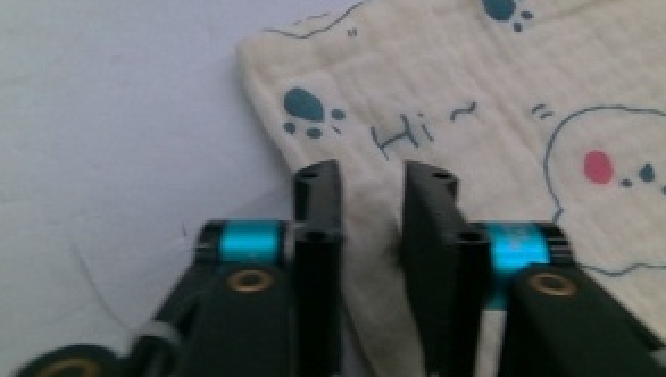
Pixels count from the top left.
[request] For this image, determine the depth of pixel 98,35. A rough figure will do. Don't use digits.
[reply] one hundred thirty millimetres
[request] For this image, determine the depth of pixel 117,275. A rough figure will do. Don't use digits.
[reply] one hundred six millimetres
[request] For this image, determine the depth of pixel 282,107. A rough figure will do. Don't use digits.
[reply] one hundred twenty-five millimetres
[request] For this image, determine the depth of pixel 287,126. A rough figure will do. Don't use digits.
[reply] one hundred twenty-four millimetres
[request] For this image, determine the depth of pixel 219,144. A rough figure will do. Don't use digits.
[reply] one hundred twenty millimetres
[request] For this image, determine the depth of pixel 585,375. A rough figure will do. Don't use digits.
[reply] fifty-four millimetres
